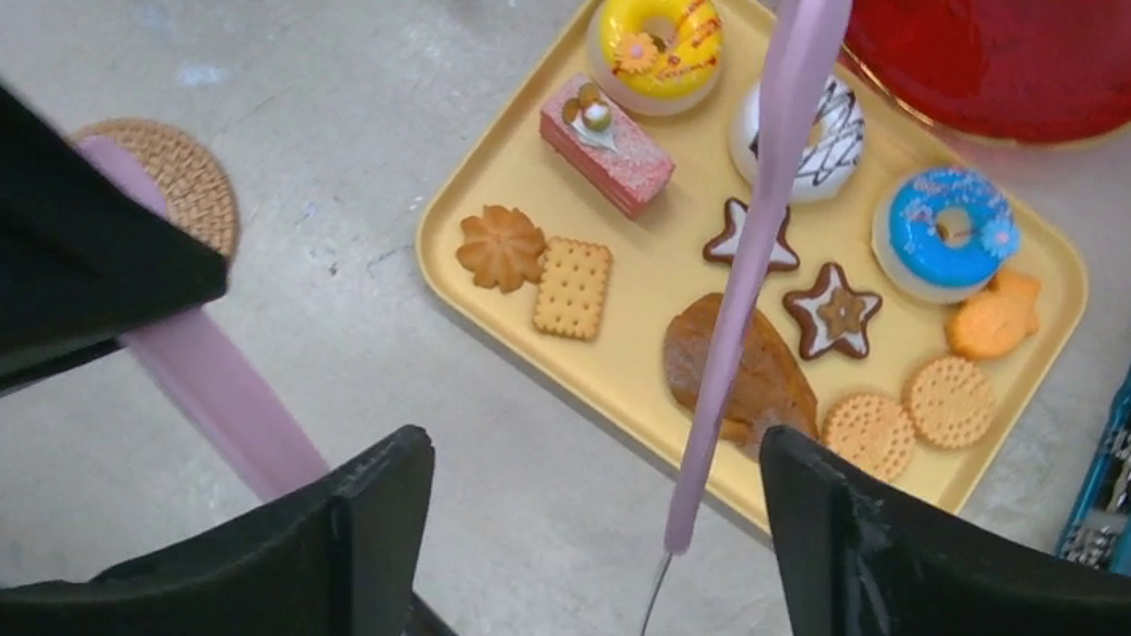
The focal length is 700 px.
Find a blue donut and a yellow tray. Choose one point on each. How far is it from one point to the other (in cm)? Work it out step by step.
Blue donut: pixel (943, 189), depth: about 34.3 cm
Yellow tray: pixel (512, 173), depth: about 35.5 cm
Offset across the image: about 21.4 cm
Depth offset = 35.5 - 34.3 = 1.2 cm
Straight-line distance = sqrt(offset across the image^2 + depth offset^2) = sqrt(21.4^2 + 1.2^2) = 21.4 cm
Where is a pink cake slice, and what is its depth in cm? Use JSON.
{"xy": [631, 169], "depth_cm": 32.6}
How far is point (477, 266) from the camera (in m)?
0.35
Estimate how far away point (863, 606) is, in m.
0.10
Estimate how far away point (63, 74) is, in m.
0.34
